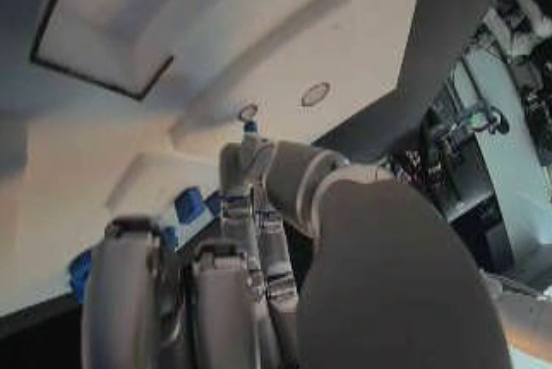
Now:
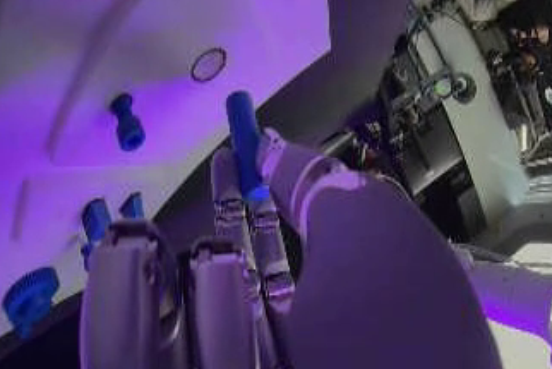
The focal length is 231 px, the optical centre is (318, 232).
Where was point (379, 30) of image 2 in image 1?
[434, 74]
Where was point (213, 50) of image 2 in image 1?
[322, 84]
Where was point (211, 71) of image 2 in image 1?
[315, 98]
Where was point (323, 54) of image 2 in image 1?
[389, 91]
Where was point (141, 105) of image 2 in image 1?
[261, 118]
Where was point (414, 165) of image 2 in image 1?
[446, 196]
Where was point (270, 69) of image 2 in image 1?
[350, 102]
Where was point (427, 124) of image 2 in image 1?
[461, 156]
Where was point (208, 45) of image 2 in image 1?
[320, 80]
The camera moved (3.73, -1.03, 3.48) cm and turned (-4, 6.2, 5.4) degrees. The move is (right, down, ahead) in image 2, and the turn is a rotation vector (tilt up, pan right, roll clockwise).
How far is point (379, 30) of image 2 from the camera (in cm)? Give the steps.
Same point in image 1: (434, 74)
Lens distortion: too large to triangulate
Estimated depth: about 21.9 cm
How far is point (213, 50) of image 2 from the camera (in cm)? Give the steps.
Same point in image 1: (322, 84)
Lens distortion: too large to triangulate
Estimated depth: about 10.5 cm
